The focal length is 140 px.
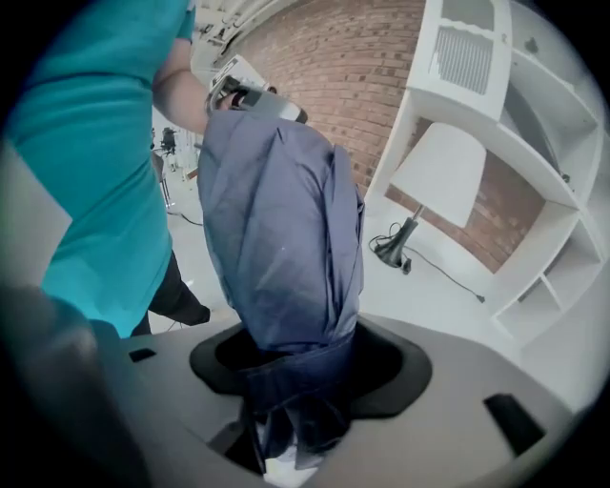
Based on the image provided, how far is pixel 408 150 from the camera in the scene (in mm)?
555

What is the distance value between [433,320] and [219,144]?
48.5cm

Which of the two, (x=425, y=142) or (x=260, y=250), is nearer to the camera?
(x=260, y=250)

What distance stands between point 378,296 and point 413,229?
0.668 feet

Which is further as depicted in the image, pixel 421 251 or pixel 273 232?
pixel 421 251

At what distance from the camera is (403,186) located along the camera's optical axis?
26.2cm

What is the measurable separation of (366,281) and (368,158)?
728 millimetres

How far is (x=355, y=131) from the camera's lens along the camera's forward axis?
0.698 metres

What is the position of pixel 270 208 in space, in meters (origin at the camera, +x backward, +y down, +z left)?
(-0.061, -0.015, 0.017)

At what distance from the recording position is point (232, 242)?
0.063 meters

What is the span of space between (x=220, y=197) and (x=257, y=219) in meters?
0.024

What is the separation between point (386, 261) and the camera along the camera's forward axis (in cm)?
38.5

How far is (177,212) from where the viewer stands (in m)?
1.512

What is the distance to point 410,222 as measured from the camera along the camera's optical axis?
33.4 cm

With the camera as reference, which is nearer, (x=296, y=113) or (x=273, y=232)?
(x=273, y=232)

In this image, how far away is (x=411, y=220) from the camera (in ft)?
1.090

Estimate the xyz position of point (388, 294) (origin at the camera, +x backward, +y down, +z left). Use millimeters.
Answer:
(-308, 124, -190)

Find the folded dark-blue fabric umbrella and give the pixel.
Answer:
(281, 218)
